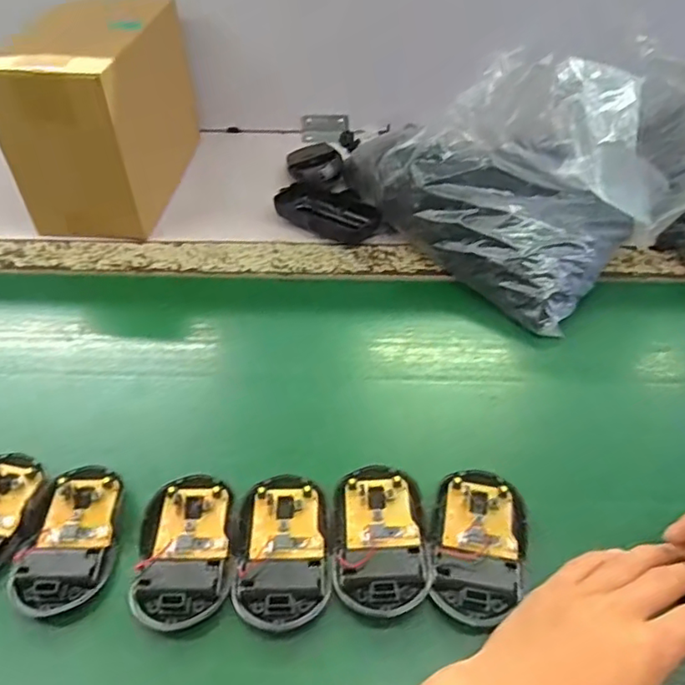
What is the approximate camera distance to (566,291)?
484mm

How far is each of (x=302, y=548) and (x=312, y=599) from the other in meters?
0.03

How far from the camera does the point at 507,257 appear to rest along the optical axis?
0.49 metres

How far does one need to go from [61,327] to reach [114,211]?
130 mm

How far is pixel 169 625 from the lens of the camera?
0.33 m

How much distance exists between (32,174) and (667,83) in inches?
24.59

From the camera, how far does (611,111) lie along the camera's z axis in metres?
0.46

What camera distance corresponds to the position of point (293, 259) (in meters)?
0.56

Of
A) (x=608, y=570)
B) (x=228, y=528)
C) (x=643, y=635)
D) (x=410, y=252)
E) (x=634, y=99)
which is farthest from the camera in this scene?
(x=410, y=252)

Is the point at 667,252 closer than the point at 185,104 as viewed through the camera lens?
Yes

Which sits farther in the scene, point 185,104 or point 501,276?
point 185,104

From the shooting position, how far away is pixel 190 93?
0.68 meters

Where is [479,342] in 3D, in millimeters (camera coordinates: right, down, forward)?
(113, 0, 482)

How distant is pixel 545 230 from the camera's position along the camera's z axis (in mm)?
483

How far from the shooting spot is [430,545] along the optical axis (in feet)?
1.18

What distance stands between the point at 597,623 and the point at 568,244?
304mm

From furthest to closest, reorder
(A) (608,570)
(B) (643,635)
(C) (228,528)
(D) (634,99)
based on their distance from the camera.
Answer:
(D) (634,99)
(C) (228,528)
(A) (608,570)
(B) (643,635)

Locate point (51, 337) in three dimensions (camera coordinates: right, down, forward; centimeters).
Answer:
(-25.0, -0.5, 49.9)

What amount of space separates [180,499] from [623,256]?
0.45 m

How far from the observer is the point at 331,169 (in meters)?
0.63

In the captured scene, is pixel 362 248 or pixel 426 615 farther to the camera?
pixel 362 248

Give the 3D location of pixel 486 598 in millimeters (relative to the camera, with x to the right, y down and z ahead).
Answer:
(83, 147, 333)

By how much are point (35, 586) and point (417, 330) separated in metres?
0.33
